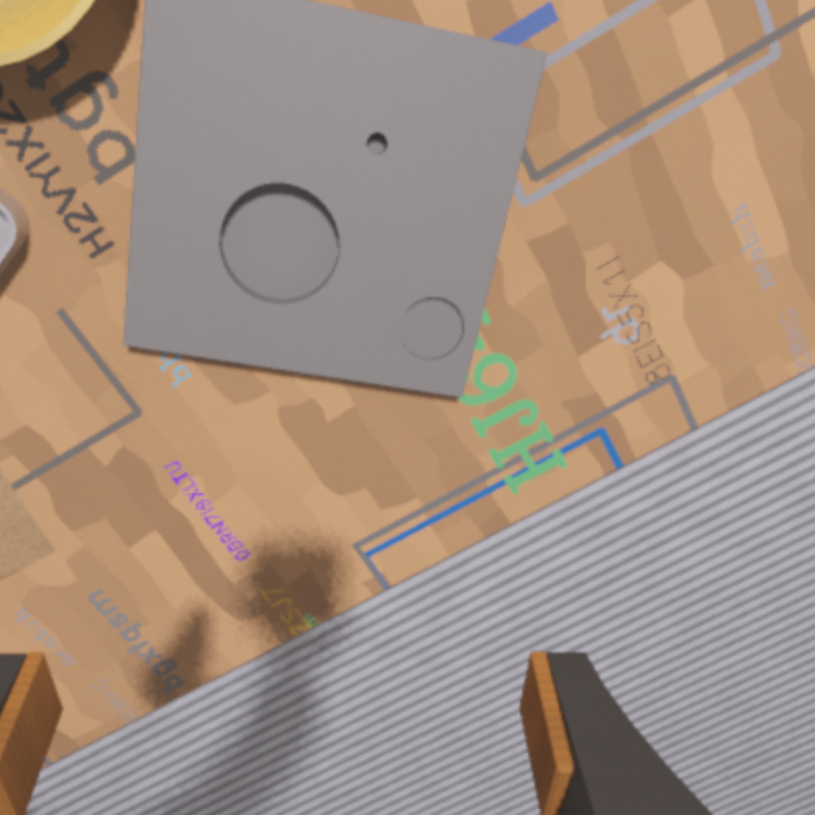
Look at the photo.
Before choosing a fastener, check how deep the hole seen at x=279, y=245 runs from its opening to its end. About 1 centimeter
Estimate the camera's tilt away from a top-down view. About 23 deg
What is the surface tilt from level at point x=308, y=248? About 0 deg
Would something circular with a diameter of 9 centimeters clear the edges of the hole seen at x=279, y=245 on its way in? No
